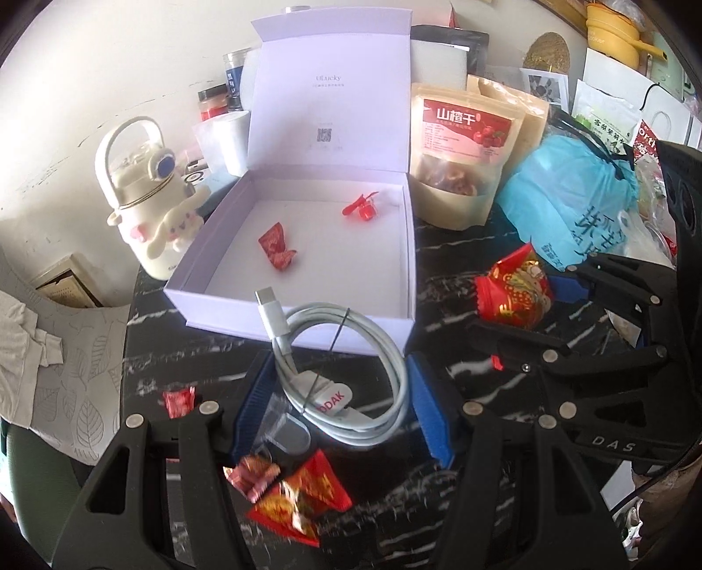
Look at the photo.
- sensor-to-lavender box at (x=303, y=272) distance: 28.0 cm
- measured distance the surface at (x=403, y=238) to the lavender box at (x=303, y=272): 11.6 cm
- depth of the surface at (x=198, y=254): 25.1 cm
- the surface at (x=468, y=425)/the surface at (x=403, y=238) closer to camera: The surface at (x=468, y=425)
